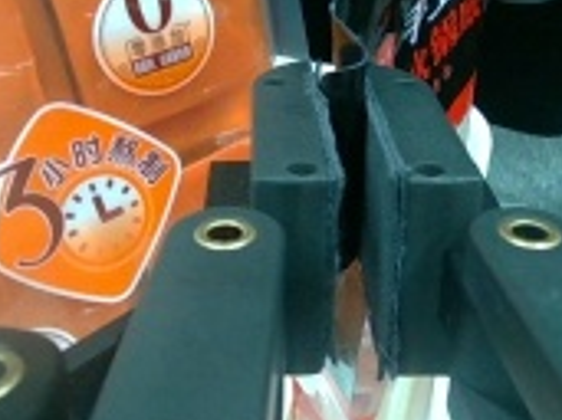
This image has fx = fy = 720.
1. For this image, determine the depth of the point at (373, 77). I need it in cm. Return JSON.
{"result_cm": 11.4}
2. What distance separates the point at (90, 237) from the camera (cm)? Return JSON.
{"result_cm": 20.2}
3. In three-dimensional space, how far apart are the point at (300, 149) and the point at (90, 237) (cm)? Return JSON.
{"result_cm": 12.3}
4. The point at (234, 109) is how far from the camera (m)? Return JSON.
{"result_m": 0.218}
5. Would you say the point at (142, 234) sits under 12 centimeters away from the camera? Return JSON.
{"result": false}
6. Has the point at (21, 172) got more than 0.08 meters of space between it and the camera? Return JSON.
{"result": true}
